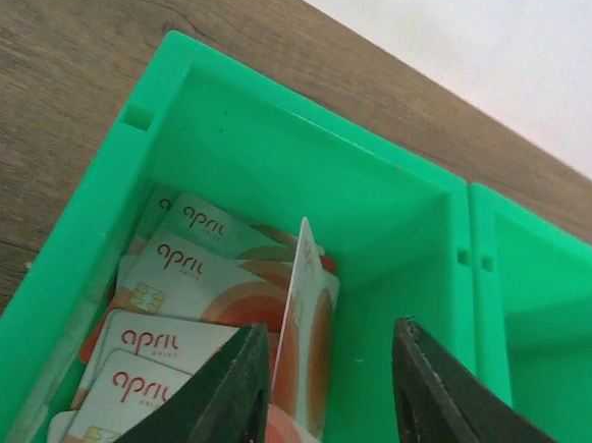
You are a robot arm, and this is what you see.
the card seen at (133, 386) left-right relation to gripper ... left
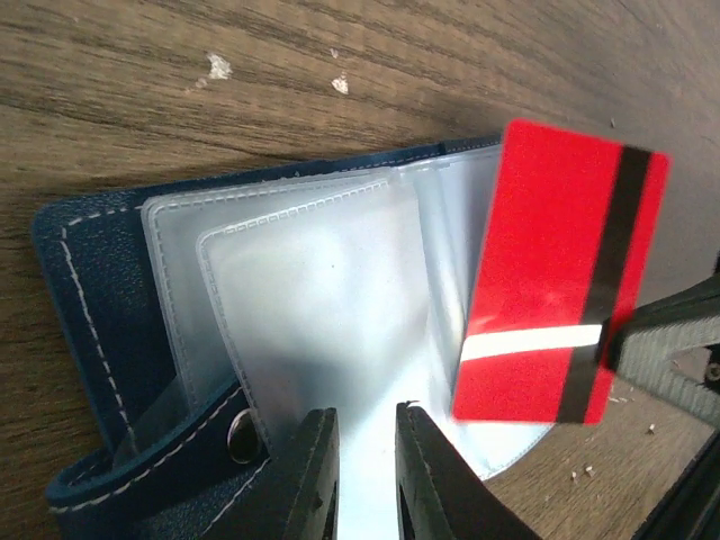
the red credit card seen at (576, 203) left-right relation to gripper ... right
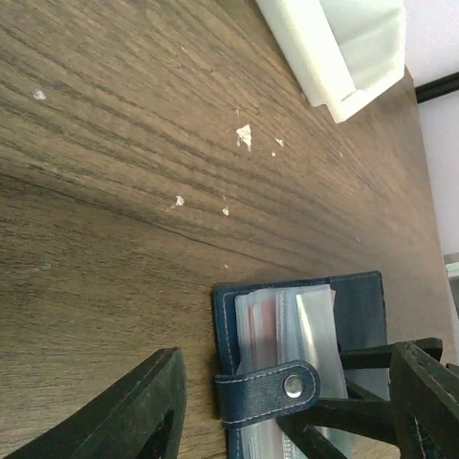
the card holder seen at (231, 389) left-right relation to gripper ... left
